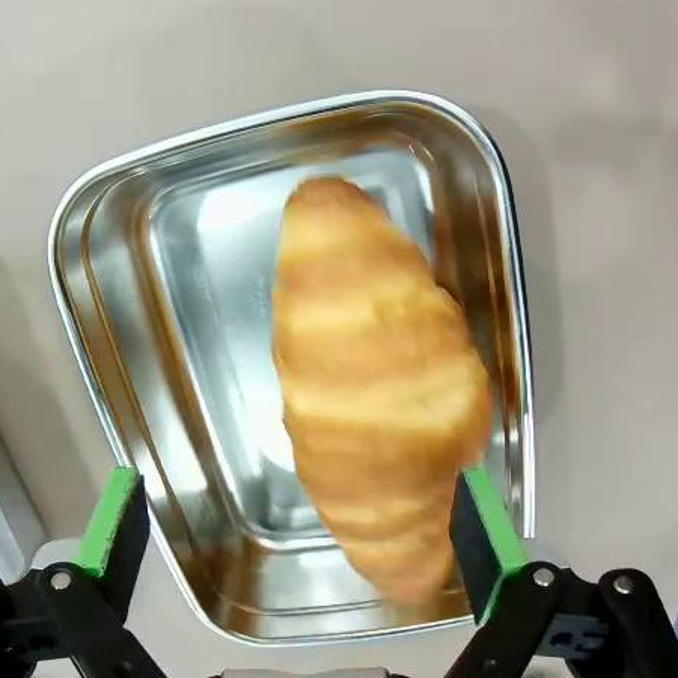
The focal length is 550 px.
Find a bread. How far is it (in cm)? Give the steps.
Location: (381, 375)
Edge pixels: (284, 404), (485, 370)
Apparent span = √((485 − 284)² + (404 − 370)²) = 204 px
Real span ≈ 6.0 cm
Depth = focal length × real span ÷ apparent span = 550 × 6.0 ÷ 204 = 16.2 cm
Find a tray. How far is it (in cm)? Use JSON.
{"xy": [164, 234], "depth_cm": 18.9}
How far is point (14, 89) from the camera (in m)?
0.181
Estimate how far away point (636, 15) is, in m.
0.148
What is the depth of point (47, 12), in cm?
16.9
